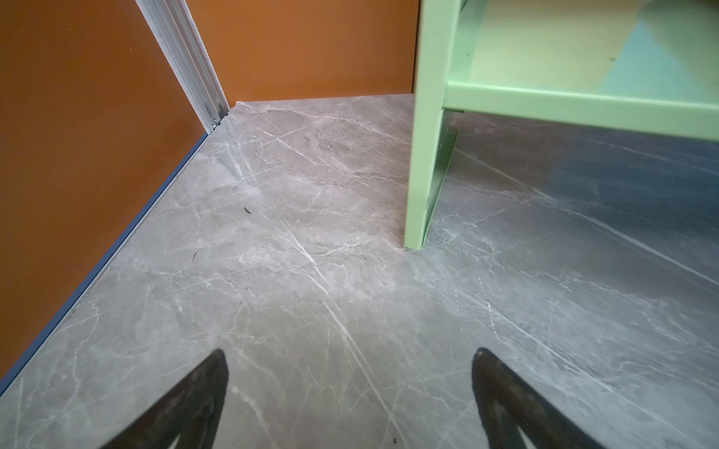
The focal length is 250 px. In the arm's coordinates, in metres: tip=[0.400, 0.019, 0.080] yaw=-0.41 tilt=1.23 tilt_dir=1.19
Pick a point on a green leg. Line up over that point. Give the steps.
Green leg: at (424, 175)
Where the gripper would land: (358, 403)
Error right in the image ≈ 0.043 m
Error up in the image ≈ 0.082 m
Image right, in the arm's axes = (cos(yaw), sin(yaw)) = (cos(-0.41), sin(-0.41)) = (0.917, -0.399)
Image up, in the arm's axes = (-sin(yaw), cos(yaw)) = (0.399, 0.917)
Move = error right * image right + error up * image up = 0.043 * (0.917, -0.399) + 0.082 * (0.399, 0.917) = (0.072, 0.058) m
New position = tip + move = (0.400, 0.019) + (0.072, 0.058) = (0.472, 0.077) m
Length of the move = sqrt(0.072^2 + 0.058^2) = 0.092 m
Lined up already (within 0.02 m)? 0.092 >= 0.02, so no
